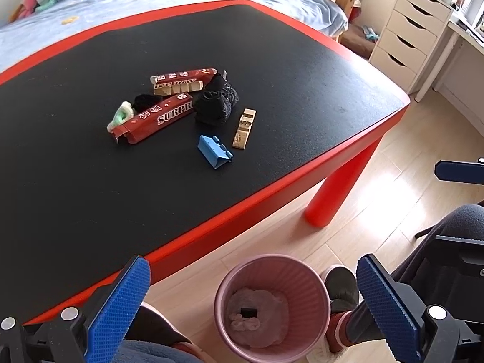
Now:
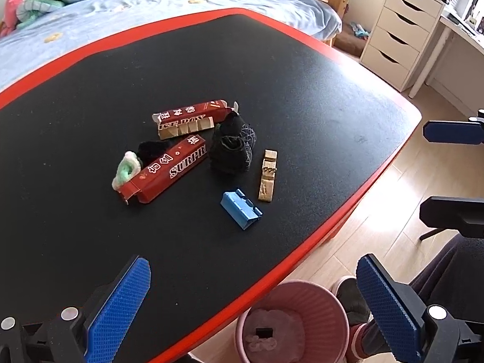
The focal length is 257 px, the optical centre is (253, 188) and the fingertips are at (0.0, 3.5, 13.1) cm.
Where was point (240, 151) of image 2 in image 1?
[216, 100]
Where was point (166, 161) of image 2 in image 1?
[156, 110]
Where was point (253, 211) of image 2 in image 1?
[225, 153]
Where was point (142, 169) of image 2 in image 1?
[134, 116]
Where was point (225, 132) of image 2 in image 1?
[209, 89]
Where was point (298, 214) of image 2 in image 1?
[268, 162]
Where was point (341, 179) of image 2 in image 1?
[315, 138]
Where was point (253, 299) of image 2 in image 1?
[217, 230]
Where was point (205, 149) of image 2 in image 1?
[192, 104]
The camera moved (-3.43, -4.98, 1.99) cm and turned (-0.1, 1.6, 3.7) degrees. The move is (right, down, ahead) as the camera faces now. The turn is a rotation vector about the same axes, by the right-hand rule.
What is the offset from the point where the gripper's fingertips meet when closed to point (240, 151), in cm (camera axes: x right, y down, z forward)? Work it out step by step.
Same point in image 1: (216, 100)
Lens distortion: too large to triangulate
Depth ≈ 21.0 cm
Right of the camera = (x - centre x) × depth / focal length = (240 - 253) × 21.0 / 257 = -1.1 cm
Down from the camera = (y - centre y) × depth / focal length = (151 - 188) × 21.0 / 257 = -3.0 cm
Offset = (right, down, depth) - fingertips = (-1.1, -3.0, 21.0) - (0.0, 3.5, 13.1) = (-1.1, -6.5, 7.9) cm
Would closing now pinch that exact spot? no
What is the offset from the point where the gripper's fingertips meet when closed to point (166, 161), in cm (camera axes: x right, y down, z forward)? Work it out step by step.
Same point in image 1: (156, 110)
Lens distortion: too large to triangulate
Depth ≈ 22.2 cm
Right of the camera ≈ -7.9 cm
Down from the camera ≈ -2.5 cm
Offset = (right, down, depth) - fingertips = (-7.9, -2.5, 22.2) - (0.0, 3.5, 13.1) = (-7.9, -6.0, 9.1) cm
Would closing now pinch that exact spot? no
